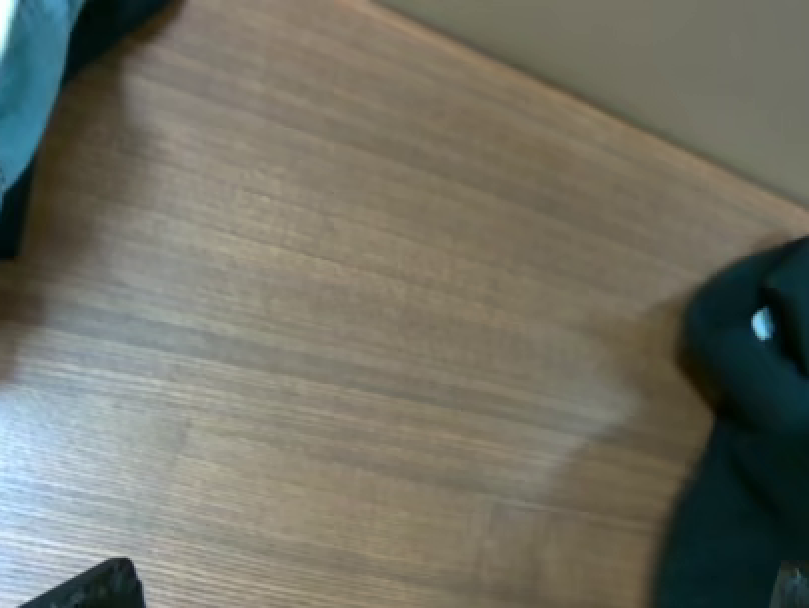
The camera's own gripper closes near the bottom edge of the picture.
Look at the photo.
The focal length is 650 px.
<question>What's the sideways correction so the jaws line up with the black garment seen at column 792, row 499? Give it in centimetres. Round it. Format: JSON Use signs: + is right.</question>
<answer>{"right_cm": 22}</answer>
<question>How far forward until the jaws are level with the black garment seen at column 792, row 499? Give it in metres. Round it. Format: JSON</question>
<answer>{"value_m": 0.28}</answer>
